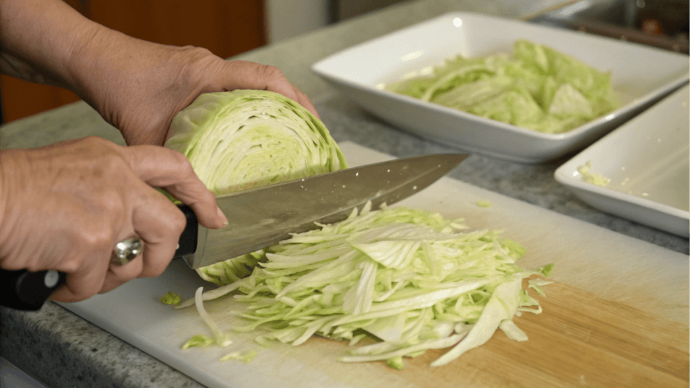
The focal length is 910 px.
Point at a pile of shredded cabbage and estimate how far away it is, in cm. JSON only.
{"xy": [385, 285], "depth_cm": 65.3}
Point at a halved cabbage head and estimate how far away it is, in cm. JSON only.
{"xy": [251, 150], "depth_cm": 69.2}
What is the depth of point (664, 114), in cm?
89.9
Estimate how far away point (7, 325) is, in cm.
69.0
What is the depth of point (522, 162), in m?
0.90
